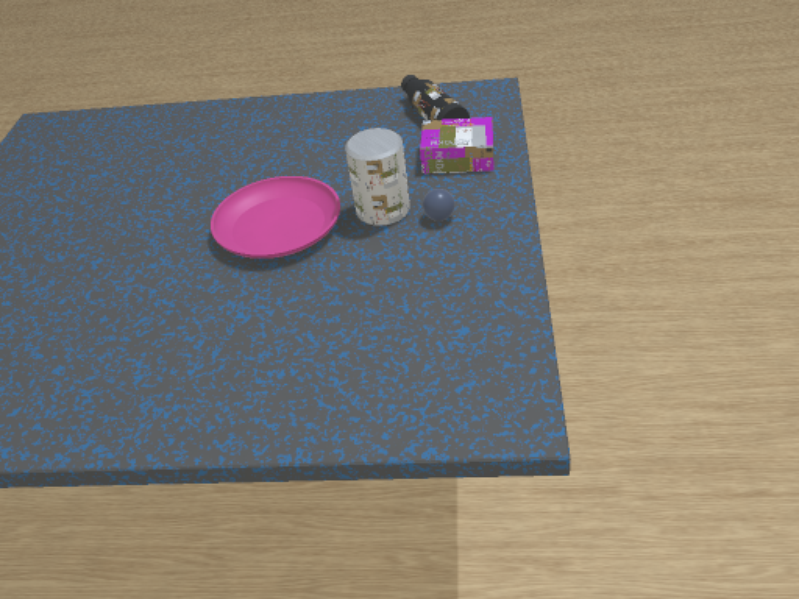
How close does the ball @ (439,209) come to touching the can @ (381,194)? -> about 2.3 cm
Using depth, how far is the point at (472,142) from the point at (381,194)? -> about 17.5 cm
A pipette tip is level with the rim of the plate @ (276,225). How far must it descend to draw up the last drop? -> about 1.9 cm
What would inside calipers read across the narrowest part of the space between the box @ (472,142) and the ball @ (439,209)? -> about 8.4 cm
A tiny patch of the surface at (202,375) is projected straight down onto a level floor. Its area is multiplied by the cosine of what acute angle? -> about 0°
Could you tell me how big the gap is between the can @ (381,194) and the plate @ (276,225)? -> about 1.9 cm
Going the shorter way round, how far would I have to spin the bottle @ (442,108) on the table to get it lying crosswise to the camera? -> about 64°
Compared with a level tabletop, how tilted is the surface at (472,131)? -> about 0°
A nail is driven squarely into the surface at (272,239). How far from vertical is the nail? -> about 0°
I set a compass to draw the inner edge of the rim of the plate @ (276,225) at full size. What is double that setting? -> about 16.9 cm
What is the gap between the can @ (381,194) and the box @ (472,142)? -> about 6.1 cm
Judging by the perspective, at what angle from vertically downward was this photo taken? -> about 48°
